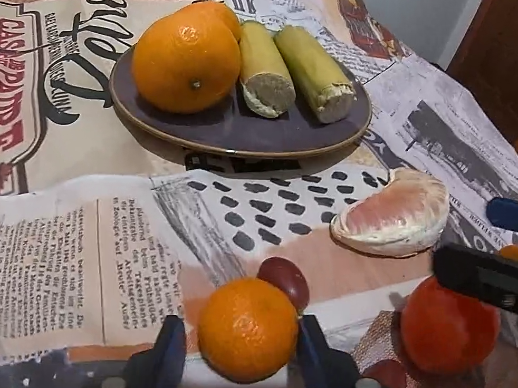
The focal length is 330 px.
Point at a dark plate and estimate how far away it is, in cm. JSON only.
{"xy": [228, 126], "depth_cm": 19.9}
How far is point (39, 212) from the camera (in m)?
0.150
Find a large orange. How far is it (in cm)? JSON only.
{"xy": [219, 10], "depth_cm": 19.8}
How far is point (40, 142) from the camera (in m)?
0.174
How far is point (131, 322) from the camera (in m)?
0.125
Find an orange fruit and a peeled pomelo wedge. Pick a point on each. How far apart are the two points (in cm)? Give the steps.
Orange fruit: at (248, 321), depth ≈ 10.6 cm
Peeled pomelo wedge: at (401, 219), depth ≈ 16.0 cm
Difference across the image ≈ 9.2 cm
Depth difference = 16.0 − 10.6 = 5.4 cm
Total distance = √(difference across the image² + depth difference²) = √(9.2² + 5.4²) = 10.7 cm
